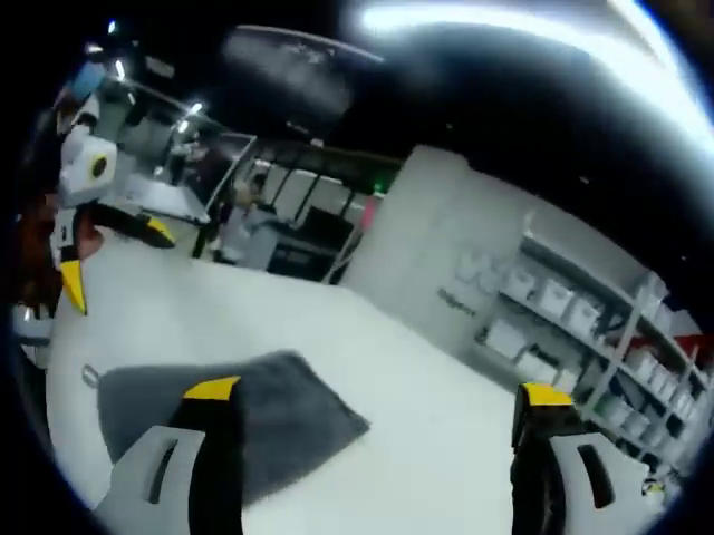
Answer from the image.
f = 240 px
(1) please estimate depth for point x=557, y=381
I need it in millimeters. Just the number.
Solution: 1765
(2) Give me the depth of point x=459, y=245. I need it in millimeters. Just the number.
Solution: 2885
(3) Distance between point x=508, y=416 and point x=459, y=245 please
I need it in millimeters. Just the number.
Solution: 2563
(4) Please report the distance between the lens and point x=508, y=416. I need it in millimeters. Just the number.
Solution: 569
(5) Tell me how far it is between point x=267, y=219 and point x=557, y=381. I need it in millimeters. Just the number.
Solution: 3603
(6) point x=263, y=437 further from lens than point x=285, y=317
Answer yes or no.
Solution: No.
